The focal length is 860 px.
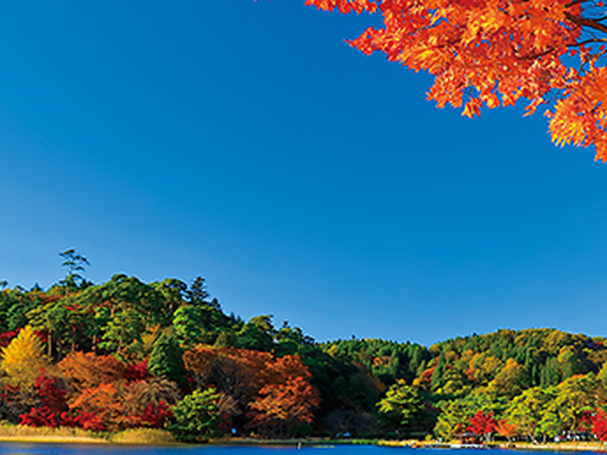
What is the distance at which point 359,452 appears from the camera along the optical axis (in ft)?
231

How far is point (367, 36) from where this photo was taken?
21.2 ft

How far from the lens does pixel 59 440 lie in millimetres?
72197

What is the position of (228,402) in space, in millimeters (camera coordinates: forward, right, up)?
(79558, -6805, -16244)

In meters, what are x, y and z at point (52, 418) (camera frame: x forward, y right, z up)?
(74.84, -21.30, -16.43)

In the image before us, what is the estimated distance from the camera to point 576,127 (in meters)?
6.25

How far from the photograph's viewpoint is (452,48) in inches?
232

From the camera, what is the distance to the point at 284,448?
72139 millimetres

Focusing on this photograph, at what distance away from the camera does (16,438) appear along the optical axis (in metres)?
73.1

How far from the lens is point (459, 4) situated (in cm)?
552

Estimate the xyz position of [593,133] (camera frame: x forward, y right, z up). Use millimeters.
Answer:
(6298, 2157, 699)

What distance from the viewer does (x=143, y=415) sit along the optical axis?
244 ft
